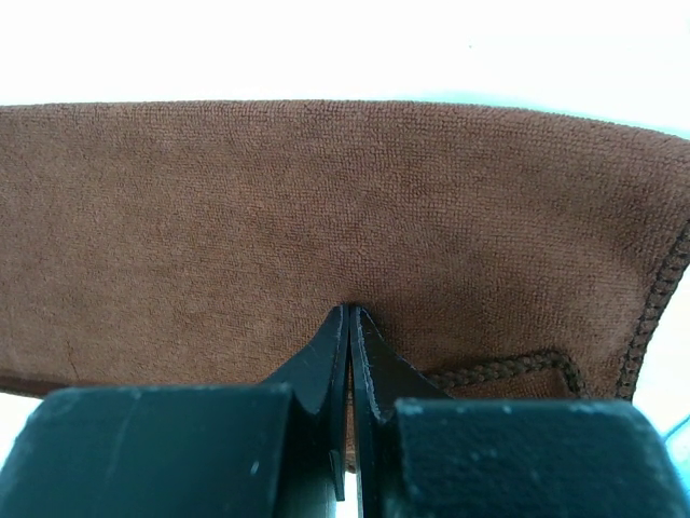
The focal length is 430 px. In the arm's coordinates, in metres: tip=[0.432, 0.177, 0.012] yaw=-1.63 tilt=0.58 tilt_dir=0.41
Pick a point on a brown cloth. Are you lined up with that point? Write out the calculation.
Brown cloth: at (183, 240)
Going straight down, the gripper lands at: (349, 316)
Error right in the image ≈ -0.063 m
Error up in the image ≈ 0.023 m
Image right, in the arm's axes = (cos(yaw), sin(yaw)) = (cos(-1.63), sin(-1.63)) = (-0.059, -0.998)
Image up, in the arm's axes = (-sin(yaw), cos(yaw)) = (0.998, -0.059)
Move = error right × image right + error up × image up = -0.063 × (-0.059, -0.998) + 0.023 × (0.998, -0.059) = (0.027, 0.062) m
Goal = tip + move = (0.432, 0.177) + (0.027, 0.062) = (0.459, 0.239) m
Distance to move = √(0.027² + 0.062²) = 0.068 m
Lined up (within 0.02 m)? 0.068 ≥ 0.02, so no
